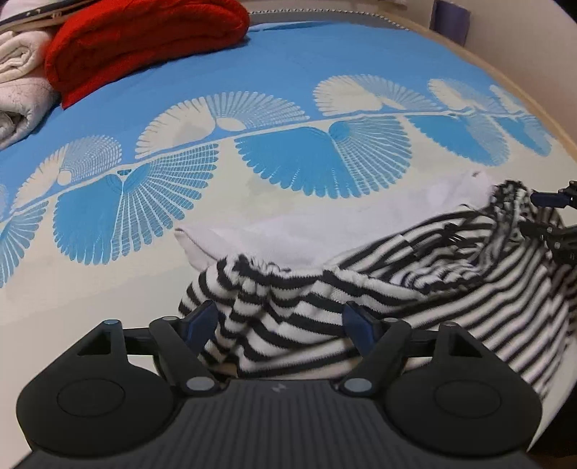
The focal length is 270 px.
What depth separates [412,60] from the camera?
1.990ft

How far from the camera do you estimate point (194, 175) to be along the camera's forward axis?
1.063 feet

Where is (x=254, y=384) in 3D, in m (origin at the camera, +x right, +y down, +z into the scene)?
(-0.007, 0.035, 0.061)

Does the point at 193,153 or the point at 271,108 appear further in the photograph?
the point at 271,108

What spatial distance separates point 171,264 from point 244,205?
103 millimetres

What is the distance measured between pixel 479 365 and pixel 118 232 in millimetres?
336

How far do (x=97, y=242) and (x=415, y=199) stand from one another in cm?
37.1

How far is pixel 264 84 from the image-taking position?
1.527ft

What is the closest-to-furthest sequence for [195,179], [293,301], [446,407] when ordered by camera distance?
[446,407], [293,301], [195,179]

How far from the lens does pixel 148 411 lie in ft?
0.151

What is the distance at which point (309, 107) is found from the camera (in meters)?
0.416

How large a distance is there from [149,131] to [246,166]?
203 mm

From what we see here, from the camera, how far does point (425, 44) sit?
743mm

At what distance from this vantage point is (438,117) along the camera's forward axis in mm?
422

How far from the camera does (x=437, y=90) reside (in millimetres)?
499

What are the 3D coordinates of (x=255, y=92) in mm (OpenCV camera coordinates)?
(-52, -282, 446)

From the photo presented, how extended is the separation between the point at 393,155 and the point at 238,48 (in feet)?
1.836

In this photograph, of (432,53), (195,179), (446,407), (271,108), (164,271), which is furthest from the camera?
(432,53)

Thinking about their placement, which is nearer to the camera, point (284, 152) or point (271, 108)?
point (284, 152)

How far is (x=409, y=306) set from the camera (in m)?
0.181

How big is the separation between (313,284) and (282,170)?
196 mm

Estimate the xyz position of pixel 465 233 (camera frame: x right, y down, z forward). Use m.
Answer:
(0.176, -0.009, 0.216)

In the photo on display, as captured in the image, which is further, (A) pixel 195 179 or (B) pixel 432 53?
(B) pixel 432 53
